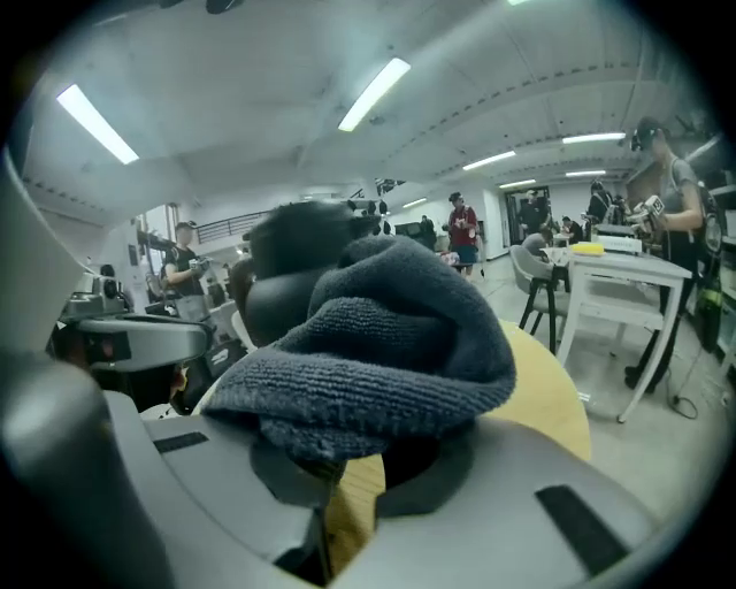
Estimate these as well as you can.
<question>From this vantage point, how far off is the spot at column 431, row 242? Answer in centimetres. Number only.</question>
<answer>179.9</answer>
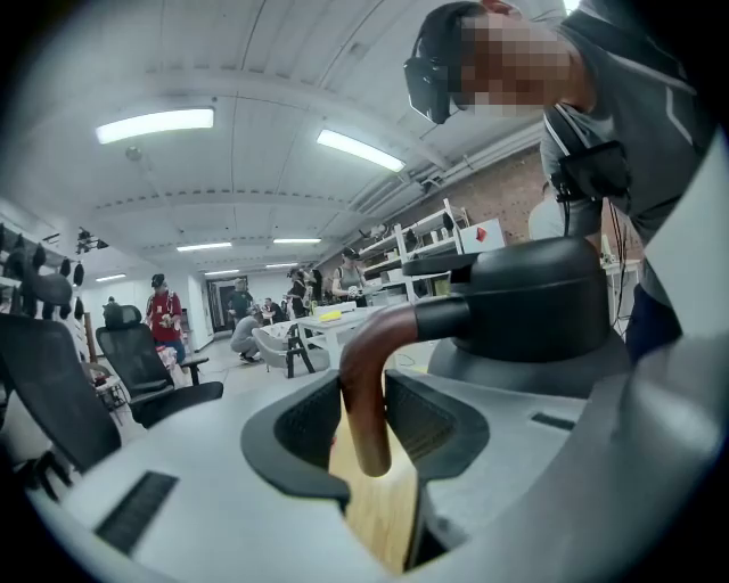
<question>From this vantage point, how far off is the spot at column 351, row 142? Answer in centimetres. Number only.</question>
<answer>155.1</answer>
